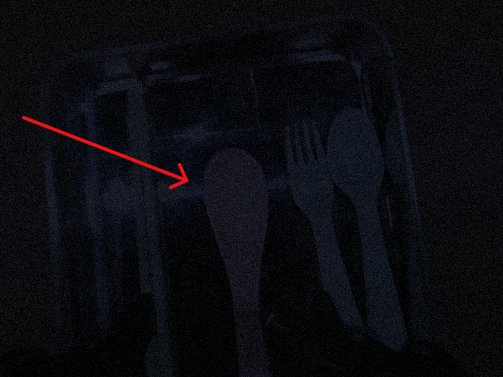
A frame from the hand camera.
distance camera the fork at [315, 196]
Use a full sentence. The camera is separated from the fork at [315, 196] by 17.7 centimetres.
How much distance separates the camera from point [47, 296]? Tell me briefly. The camera's distance to point [47, 296] comes out to 19.1 centimetres.
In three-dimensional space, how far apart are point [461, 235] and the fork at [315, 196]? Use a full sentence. A straight line from point [461, 235] to the fork at [315, 196] would be 9.2 centimetres long.
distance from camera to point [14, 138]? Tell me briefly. Along the camera's viewing axis, point [14, 138] is 19.9 centimetres out.
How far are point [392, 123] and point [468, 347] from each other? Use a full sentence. A string stretched from point [392, 123] to point [468, 347] would measure 13.9 centimetres.
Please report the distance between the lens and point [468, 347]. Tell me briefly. Point [468, 347] sits 17.7 centimetres from the camera.
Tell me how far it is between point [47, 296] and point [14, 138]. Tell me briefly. Point [47, 296] and point [14, 138] sit about 10.5 centimetres from each other.
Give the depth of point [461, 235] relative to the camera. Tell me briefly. The camera is separated from point [461, 235] by 18.1 centimetres.
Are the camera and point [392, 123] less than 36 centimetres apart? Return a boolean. true
